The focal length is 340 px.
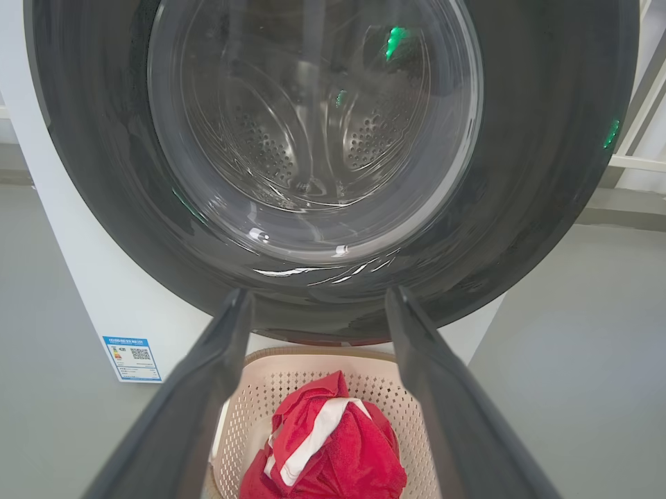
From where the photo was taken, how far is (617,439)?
619mm

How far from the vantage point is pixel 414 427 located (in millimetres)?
498

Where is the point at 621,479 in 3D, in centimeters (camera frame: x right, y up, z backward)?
(50.4, -40.0, -55.3)

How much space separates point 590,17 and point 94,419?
2.511 ft

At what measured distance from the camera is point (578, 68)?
0.286 meters

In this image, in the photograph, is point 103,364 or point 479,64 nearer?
point 479,64

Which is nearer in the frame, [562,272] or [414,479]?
[414,479]

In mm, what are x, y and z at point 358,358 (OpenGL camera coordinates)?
(41, -175, -532)

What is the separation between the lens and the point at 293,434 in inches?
15.98

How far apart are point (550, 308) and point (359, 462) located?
2.514 feet

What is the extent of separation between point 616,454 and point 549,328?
0.318m

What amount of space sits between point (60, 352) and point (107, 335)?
0.188 metres

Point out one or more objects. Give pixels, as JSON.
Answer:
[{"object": "door", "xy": [535, 172]}]

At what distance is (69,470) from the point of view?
0.431 metres

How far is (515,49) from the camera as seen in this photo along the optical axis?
307mm

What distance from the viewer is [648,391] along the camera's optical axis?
733 mm

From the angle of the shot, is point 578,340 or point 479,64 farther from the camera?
point 578,340

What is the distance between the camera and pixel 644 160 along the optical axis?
1292 millimetres
